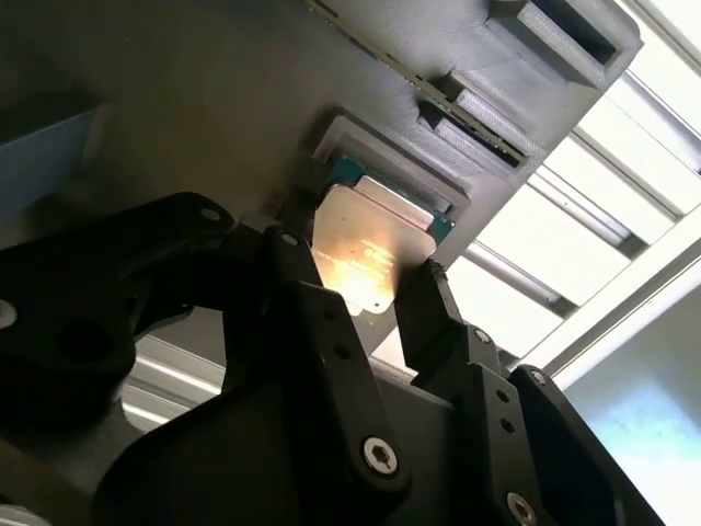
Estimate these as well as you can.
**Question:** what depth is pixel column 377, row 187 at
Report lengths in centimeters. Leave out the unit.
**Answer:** 13.6

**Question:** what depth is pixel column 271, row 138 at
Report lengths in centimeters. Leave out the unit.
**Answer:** 15.5

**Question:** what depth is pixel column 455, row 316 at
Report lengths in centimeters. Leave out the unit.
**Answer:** 12.8

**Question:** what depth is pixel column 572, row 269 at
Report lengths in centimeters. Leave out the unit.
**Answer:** 19.5

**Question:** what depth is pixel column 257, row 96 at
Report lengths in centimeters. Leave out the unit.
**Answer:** 14.8

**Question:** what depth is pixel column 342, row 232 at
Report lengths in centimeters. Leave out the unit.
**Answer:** 14.2

